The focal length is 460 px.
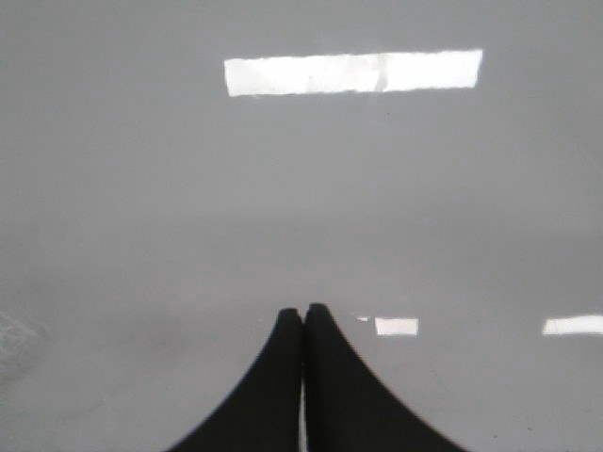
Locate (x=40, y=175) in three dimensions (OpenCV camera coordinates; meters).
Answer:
(-0.183, -0.028, 0.322)

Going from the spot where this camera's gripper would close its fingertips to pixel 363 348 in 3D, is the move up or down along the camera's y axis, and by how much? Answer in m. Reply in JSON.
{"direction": "down", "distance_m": 0.056}

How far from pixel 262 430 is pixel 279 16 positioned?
0.315m

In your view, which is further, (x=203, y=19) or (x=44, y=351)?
(x=203, y=19)

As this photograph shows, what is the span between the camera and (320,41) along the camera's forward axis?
0.327m

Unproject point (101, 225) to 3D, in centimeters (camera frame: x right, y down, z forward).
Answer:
(-13.9, 0.6, 31.7)

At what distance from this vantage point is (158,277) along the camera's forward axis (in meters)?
0.312

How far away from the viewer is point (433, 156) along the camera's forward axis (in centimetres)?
31.7

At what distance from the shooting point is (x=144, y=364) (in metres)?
0.306

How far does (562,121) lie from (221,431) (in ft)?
1.078

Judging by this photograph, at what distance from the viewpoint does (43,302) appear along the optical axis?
312mm

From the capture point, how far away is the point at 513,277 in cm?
30.8

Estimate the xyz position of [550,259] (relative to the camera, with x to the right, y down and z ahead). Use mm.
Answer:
(163, 29, 309)

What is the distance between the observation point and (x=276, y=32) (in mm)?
328

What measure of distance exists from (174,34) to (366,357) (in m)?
0.260

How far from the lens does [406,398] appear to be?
0.985ft

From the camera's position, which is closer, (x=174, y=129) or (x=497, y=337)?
(x=497, y=337)

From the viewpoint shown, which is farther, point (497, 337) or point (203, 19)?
point (203, 19)

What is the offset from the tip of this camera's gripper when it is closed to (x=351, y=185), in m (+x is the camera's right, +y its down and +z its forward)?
(0.031, -0.053, 0.199)

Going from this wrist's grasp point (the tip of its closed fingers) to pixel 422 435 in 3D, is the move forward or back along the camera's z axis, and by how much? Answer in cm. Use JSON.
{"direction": "back", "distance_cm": 5.3}

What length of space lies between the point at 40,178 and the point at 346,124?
0.706ft

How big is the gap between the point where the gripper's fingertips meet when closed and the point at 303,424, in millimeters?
83

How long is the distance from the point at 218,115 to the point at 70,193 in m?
0.115

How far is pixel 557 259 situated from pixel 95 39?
0.353 meters

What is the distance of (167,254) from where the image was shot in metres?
0.314
